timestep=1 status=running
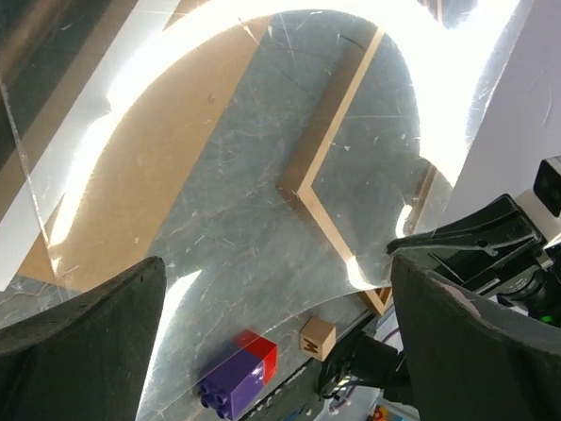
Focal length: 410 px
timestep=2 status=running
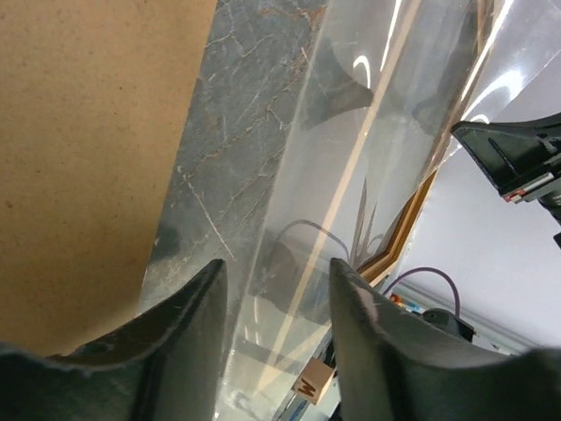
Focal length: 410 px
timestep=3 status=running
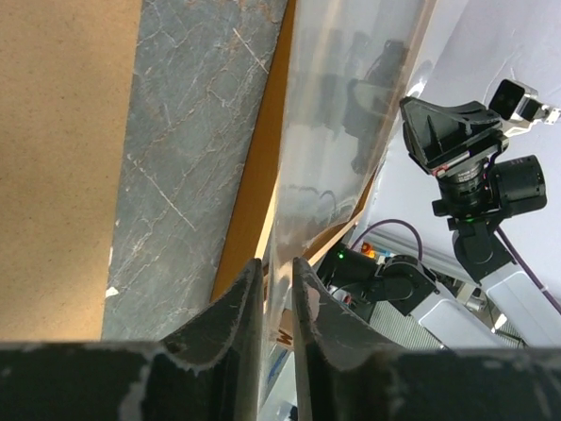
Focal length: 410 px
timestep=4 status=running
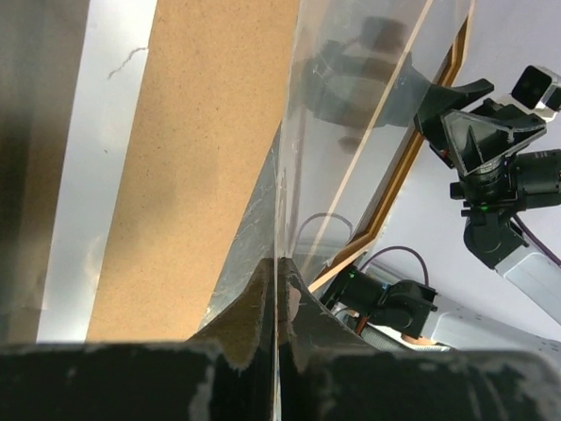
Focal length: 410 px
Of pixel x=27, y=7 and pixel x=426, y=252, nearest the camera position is pixel x=27, y=7.
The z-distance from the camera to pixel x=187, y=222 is 16.0 centimetres.
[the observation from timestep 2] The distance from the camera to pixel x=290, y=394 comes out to 43.9 centimetres.
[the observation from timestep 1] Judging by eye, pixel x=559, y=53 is 68.6 centimetres from the camera.
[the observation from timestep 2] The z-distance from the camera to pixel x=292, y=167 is 19.4 centimetres.
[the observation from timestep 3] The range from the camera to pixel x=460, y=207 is 51.5 centimetres.
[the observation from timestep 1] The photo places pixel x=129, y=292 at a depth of 11.3 centimetres.
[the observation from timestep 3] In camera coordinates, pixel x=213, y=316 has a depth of 8.9 centimetres.
